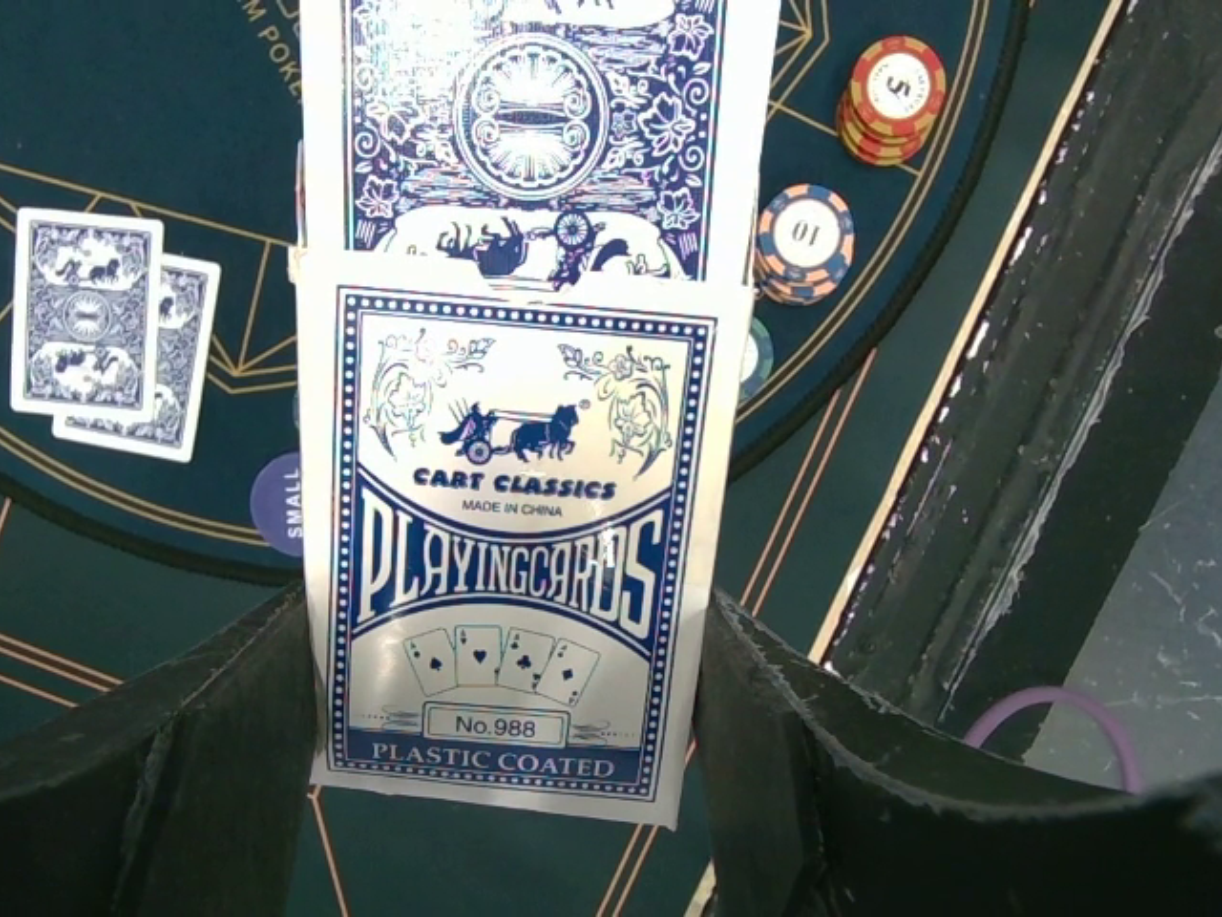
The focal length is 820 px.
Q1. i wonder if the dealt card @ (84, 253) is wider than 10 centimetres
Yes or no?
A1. no

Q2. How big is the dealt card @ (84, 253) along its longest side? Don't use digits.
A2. nine centimetres

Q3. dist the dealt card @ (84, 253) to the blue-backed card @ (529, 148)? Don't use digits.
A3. thirty-two centimetres

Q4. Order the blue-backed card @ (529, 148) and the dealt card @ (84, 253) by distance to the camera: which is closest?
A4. the blue-backed card

